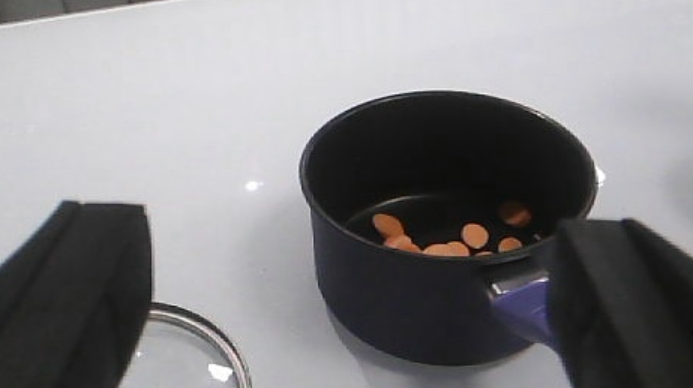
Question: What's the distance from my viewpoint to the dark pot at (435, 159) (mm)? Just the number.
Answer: 517

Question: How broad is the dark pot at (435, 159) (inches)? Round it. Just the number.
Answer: 6

